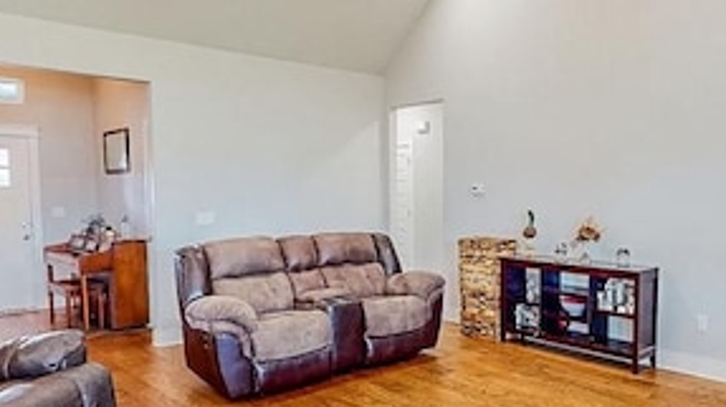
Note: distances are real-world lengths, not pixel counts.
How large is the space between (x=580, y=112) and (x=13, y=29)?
425 centimetres

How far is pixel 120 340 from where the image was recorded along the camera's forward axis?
571cm

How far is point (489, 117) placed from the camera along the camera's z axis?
558 cm

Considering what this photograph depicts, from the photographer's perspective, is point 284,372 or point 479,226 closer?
point 284,372

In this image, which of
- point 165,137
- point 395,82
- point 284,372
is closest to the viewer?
point 284,372

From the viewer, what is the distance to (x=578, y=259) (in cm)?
466

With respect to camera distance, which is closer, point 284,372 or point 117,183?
point 284,372

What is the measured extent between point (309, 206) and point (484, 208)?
1.80 m

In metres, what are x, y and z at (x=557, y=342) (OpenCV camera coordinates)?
(1.59, 1.12, 4.73)

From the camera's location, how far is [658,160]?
166 inches

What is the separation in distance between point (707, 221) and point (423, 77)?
325cm

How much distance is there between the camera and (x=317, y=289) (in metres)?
4.73

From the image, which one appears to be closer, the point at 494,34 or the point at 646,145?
the point at 646,145

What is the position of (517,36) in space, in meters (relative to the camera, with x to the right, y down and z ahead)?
(1.39, -1.46, 5.31)

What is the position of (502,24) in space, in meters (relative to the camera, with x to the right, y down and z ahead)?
(1.28, -1.60, 5.44)

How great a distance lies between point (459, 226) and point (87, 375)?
3.70m

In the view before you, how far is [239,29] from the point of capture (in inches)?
222

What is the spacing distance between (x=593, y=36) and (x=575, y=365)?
2.54 metres

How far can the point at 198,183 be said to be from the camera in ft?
18.6

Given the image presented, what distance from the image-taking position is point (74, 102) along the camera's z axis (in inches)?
293

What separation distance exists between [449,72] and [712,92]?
2643 mm

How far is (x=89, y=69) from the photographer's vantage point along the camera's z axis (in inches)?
205

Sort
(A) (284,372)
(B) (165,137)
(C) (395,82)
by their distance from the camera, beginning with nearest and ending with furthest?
1. (A) (284,372)
2. (B) (165,137)
3. (C) (395,82)
